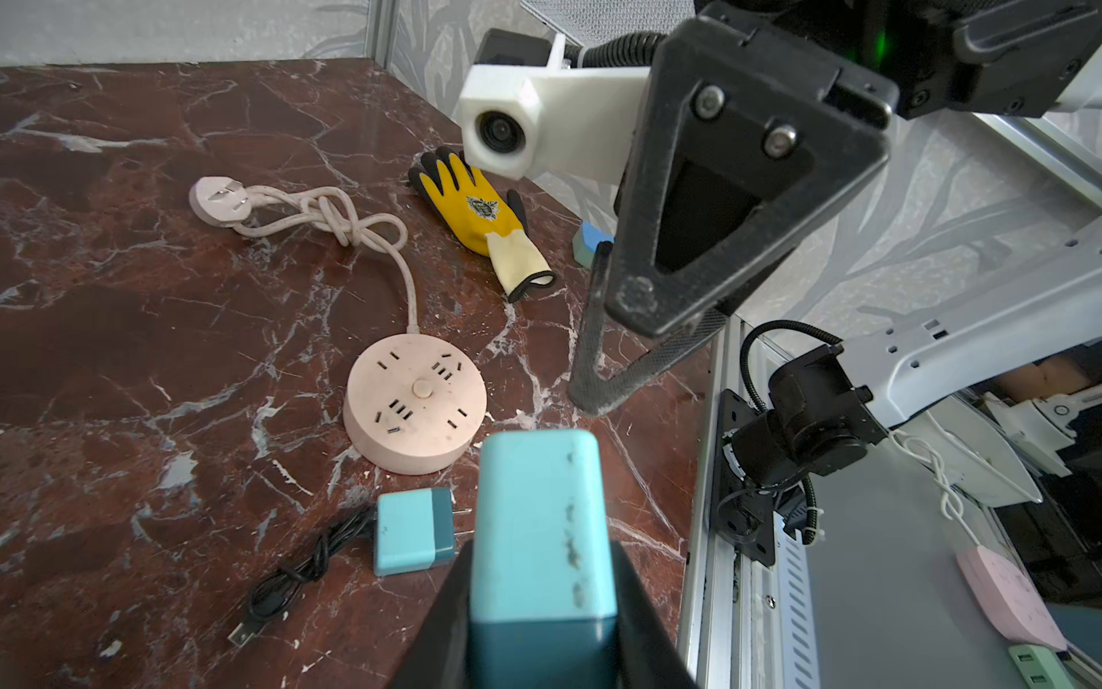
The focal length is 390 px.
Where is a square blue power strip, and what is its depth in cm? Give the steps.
Position in the image: (415, 527)
Opposite edges: (375, 534), (453, 529)
Apparent size = √((453 − 375)² + (534 − 529)²) = 78 px
Physical size ≈ 4.5 cm
Distance from the camera = focal length × physical size ÷ apparent size = 390 × 4.5 ÷ 78 = 22.5 cm
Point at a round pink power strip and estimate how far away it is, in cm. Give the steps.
Position in the image: (415, 400)
Opposite edges: (403, 473), (427, 335)
Apparent size = √((427 − 403)² + (473 − 335)²) = 140 px
Physical size ≈ 10.3 cm
Distance from the camera = focal length × physical size ÷ apparent size = 390 × 10.3 ÷ 140 = 28.7 cm
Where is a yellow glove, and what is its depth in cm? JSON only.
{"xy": [488, 223], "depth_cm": 45.9}
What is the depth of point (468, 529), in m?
0.275
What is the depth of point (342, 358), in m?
0.308
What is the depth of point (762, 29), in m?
0.110
